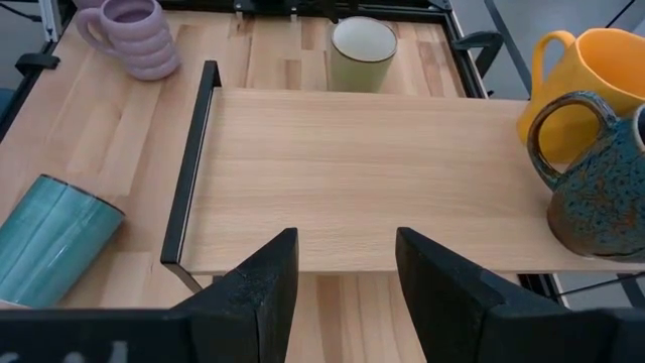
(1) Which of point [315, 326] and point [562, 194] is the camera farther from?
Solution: Point [315, 326].
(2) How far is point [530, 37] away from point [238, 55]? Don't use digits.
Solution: One hundred inches.
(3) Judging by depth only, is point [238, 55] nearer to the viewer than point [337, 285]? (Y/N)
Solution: N.
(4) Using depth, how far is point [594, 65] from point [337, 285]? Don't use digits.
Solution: Fourteen inches.
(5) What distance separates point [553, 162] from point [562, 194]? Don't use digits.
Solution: Three inches.
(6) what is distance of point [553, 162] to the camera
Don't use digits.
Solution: Thirteen inches.
